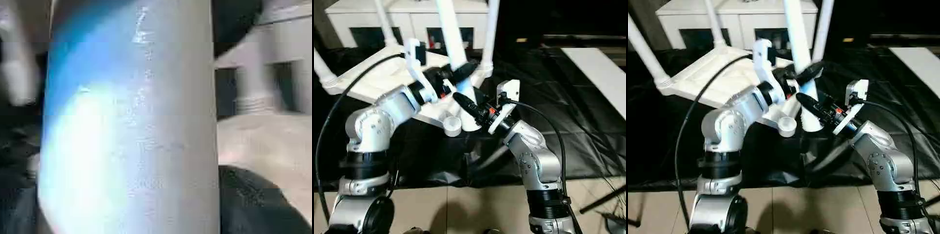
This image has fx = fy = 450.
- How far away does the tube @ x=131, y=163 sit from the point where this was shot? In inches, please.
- Its depth is about 3.5 inches.
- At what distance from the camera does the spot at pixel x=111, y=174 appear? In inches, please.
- Roughly 3.4 inches.
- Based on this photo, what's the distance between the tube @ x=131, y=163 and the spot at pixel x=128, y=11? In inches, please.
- ~1.4 inches
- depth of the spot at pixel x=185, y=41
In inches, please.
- Close to 4.1 inches.
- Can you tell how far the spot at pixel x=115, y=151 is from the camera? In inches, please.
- Approximately 3.5 inches.
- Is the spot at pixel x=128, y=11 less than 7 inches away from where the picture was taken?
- yep
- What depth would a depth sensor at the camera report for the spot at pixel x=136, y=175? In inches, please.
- Depth: 3.5 inches.
